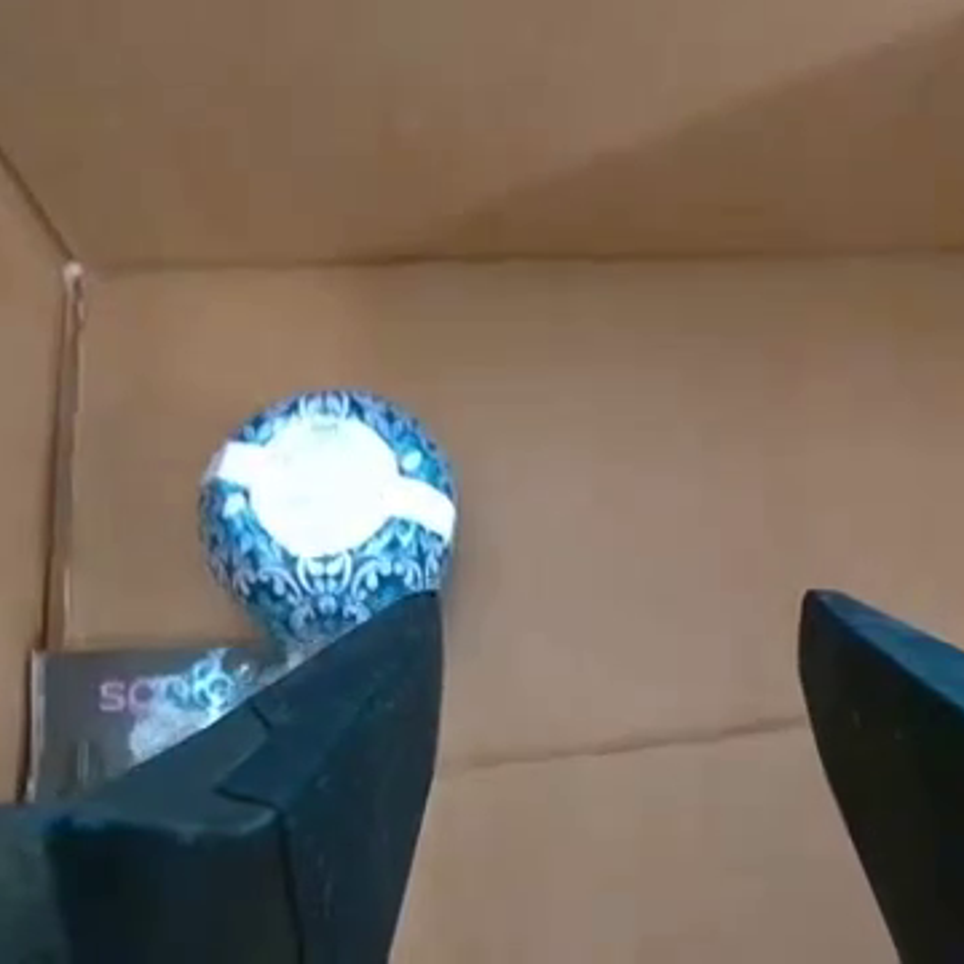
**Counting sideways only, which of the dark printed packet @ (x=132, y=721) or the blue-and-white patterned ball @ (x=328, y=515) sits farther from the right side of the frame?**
the dark printed packet

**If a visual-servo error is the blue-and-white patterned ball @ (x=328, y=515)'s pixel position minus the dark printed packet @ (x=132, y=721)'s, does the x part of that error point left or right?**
right

